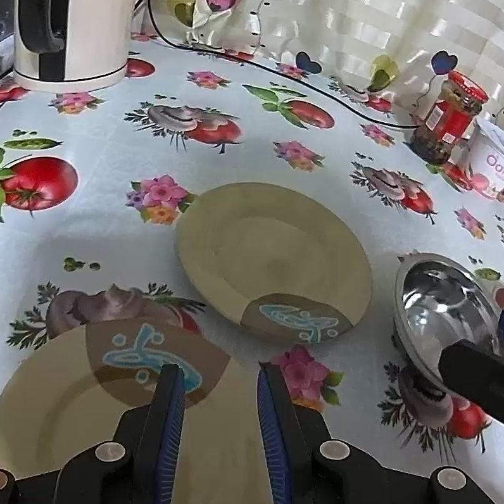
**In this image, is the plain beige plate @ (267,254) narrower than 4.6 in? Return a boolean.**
false

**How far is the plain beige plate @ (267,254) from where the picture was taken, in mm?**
Looks like 289 mm.

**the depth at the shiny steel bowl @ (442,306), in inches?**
It's roughly 11.5 in from the lens.

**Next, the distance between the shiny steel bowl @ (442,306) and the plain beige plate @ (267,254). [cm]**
Around 16.0 cm, point to point.

